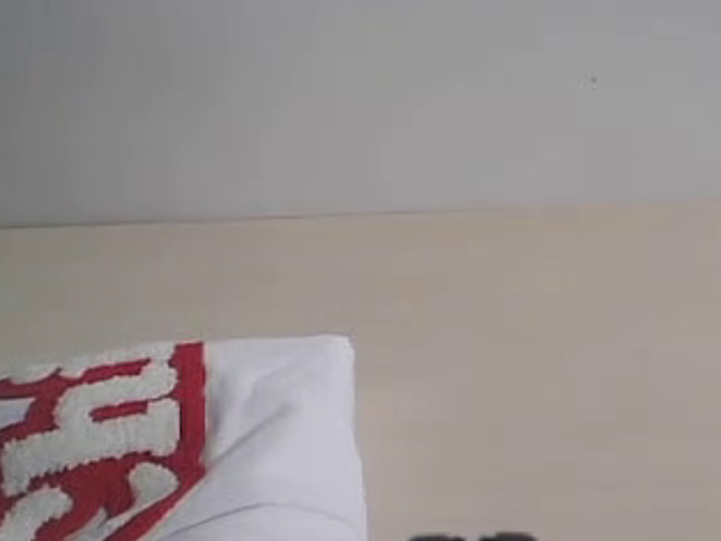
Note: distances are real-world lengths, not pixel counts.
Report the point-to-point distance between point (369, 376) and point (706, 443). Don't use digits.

sixteen centimetres

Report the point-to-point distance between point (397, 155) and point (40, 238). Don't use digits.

twenty-two centimetres

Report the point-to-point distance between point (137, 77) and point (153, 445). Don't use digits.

thirty centimetres

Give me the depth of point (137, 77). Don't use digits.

sixty-six centimetres

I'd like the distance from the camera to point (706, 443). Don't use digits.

forty-six centimetres

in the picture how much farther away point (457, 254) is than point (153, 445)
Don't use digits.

twenty-two centimetres

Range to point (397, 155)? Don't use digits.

sixty-seven centimetres

